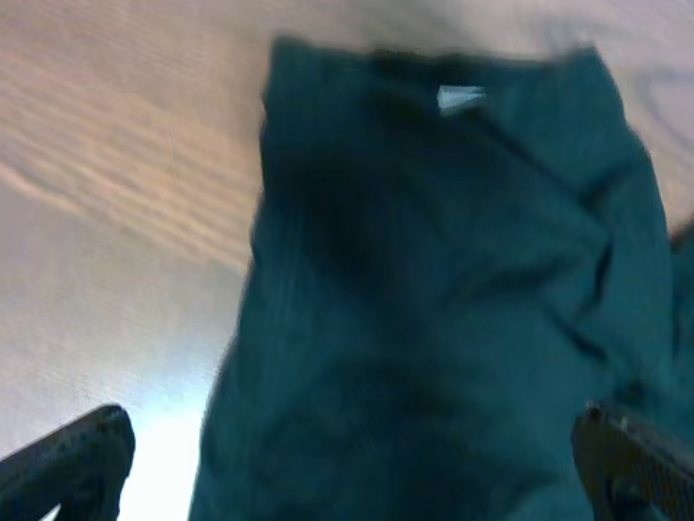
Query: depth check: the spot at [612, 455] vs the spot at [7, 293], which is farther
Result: The spot at [7, 293].
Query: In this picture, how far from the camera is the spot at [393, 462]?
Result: 28.9 cm.
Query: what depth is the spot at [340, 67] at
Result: 31.7 cm.
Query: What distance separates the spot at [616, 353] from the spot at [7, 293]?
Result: 38.5 cm.
